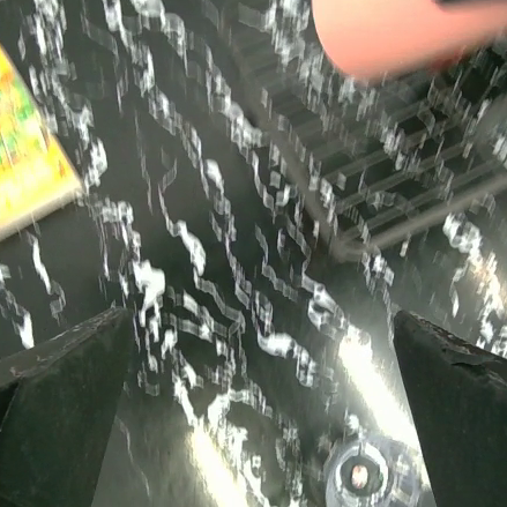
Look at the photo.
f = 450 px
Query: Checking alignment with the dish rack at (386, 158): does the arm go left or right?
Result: right
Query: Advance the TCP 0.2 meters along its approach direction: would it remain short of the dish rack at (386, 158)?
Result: yes
